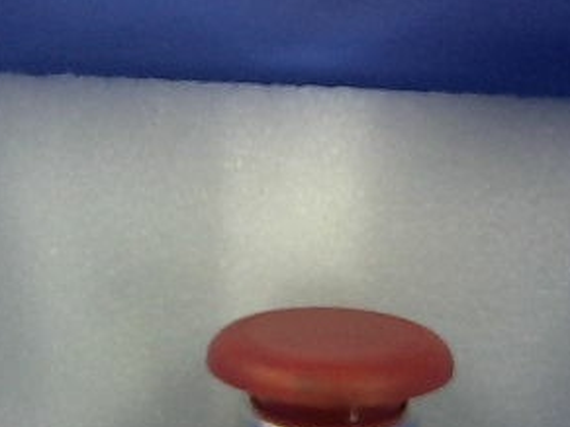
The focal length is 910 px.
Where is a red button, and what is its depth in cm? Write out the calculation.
Pixel: (320, 367)
Endpoints: (210, 370), (451, 370)
Span in the image = 451 - 210 = 241 px
Physical span: about 4.0 cm
Depth = focal length * physical span / span in the image = 910 * 4.0 / 241 = 15.1 cm
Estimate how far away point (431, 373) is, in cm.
14.7
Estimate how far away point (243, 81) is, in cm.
16.4
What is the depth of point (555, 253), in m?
0.17
